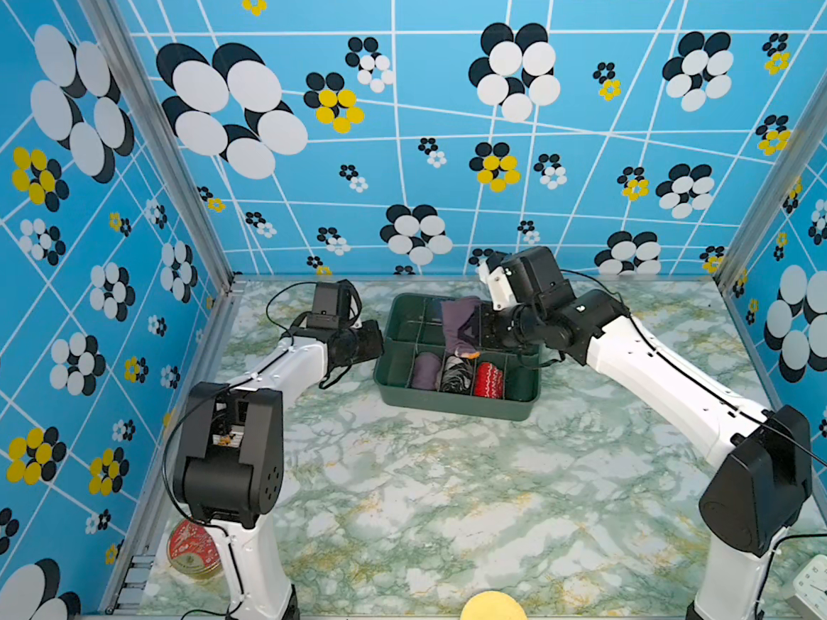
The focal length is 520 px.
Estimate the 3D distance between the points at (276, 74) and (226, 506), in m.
0.730
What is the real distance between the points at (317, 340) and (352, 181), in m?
0.483
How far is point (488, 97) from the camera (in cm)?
93.8
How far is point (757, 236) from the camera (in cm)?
111.7
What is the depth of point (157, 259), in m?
1.018
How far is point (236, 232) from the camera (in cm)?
116.1
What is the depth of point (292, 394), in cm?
62.6
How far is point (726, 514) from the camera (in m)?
0.510
